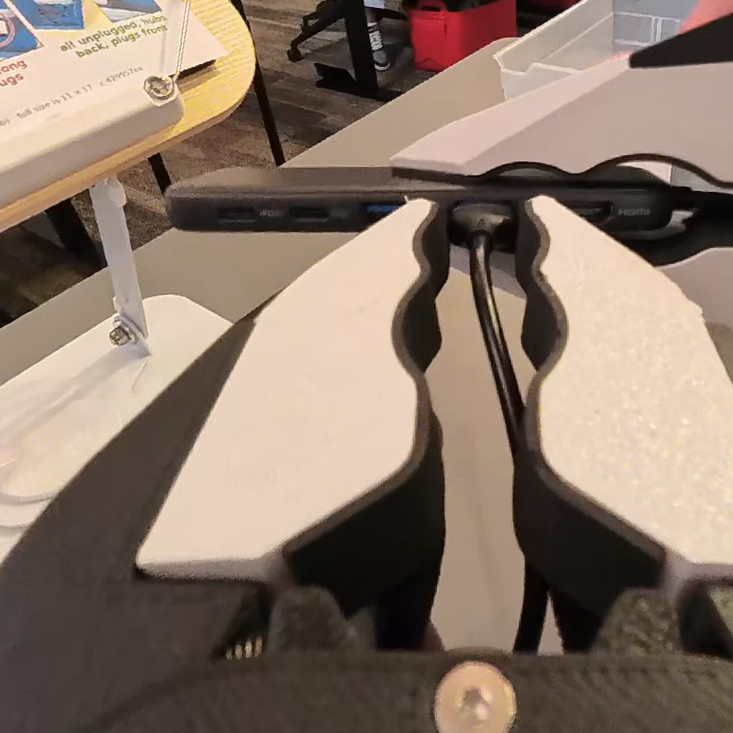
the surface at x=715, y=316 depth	13 cm
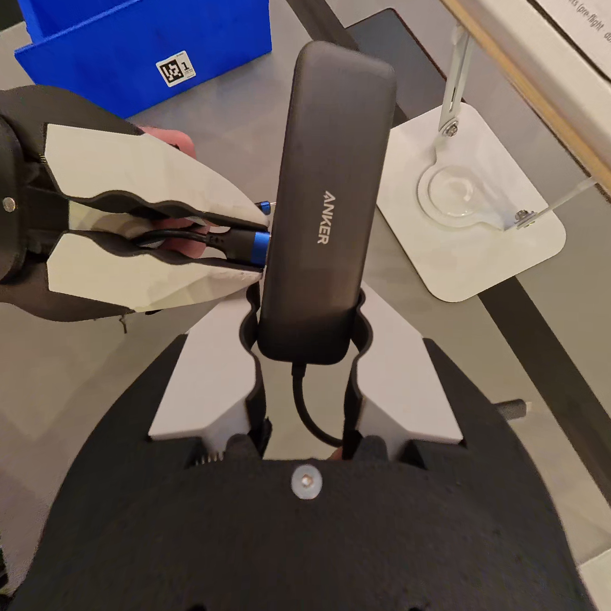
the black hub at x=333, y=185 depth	10 cm
